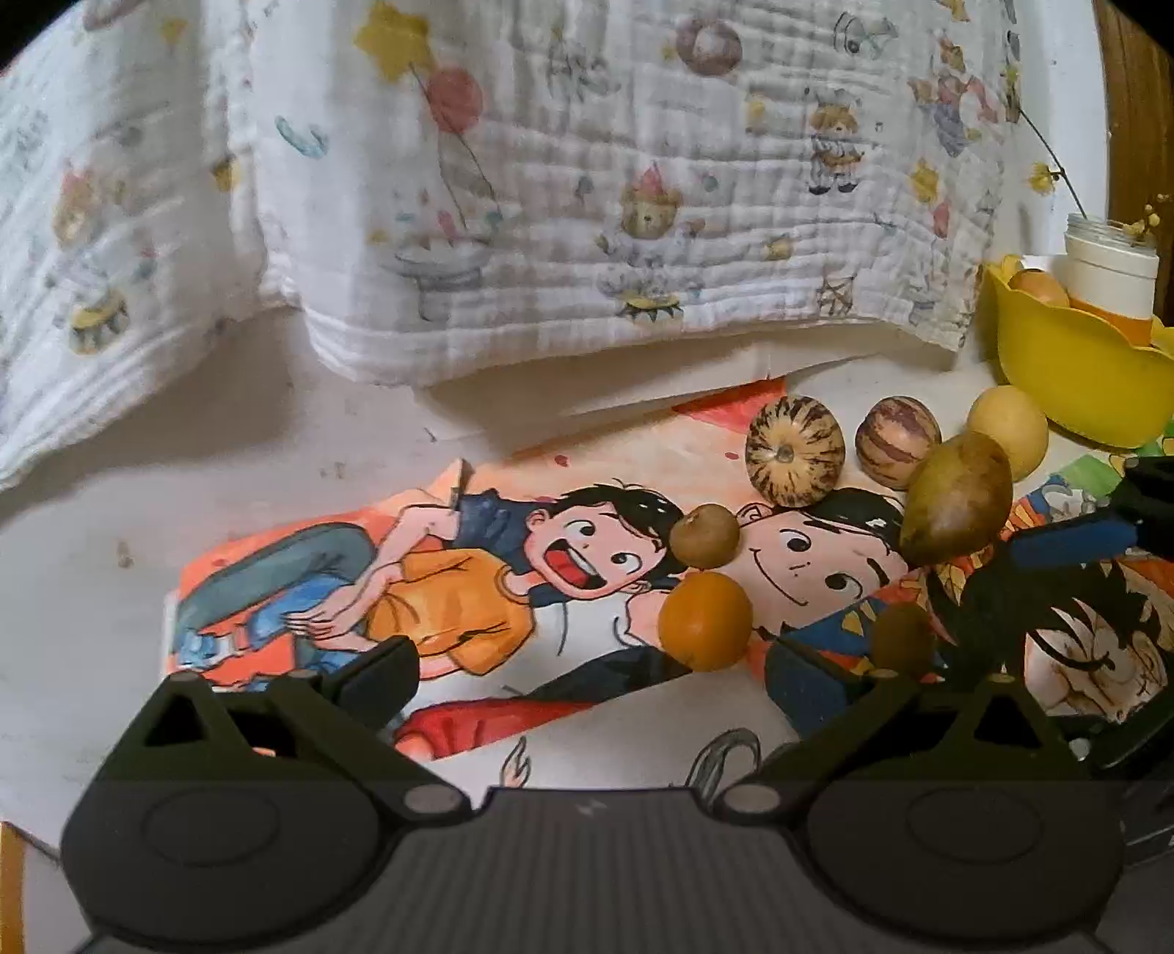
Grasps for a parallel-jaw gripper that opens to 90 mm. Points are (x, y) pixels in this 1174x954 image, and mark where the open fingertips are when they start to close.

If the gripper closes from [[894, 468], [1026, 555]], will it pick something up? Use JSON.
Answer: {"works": false, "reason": "blocked"}

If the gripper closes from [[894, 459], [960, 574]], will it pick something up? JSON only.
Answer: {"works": false, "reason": "blocked"}

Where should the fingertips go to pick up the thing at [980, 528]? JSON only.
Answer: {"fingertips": [[872, 500], [1028, 510]]}

